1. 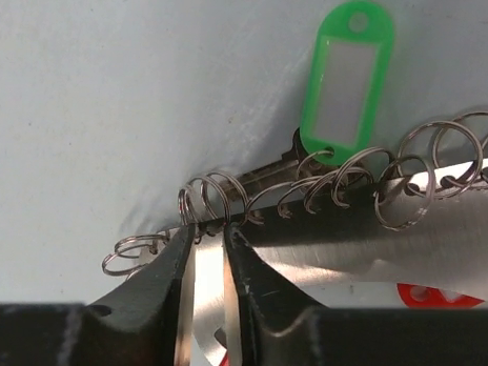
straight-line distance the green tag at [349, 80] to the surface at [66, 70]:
11 centimetres
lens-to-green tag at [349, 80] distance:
13 centimetres
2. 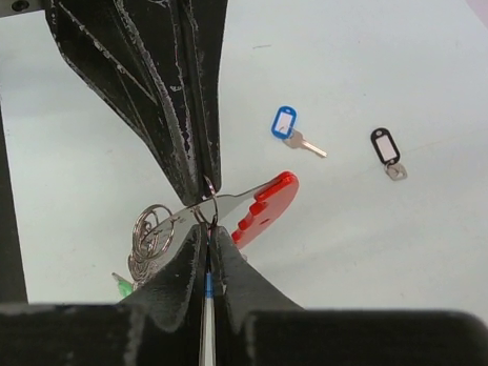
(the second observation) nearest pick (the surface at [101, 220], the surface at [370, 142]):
the surface at [101, 220]
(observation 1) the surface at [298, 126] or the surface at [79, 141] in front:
the surface at [298, 126]
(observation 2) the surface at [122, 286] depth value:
35 centimetres
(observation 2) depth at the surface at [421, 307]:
42 centimetres
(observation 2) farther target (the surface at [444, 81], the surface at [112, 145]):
the surface at [444, 81]
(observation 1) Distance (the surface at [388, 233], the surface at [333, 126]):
4 centimetres
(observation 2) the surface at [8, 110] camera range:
41 centimetres
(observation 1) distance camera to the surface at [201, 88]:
15 centimetres
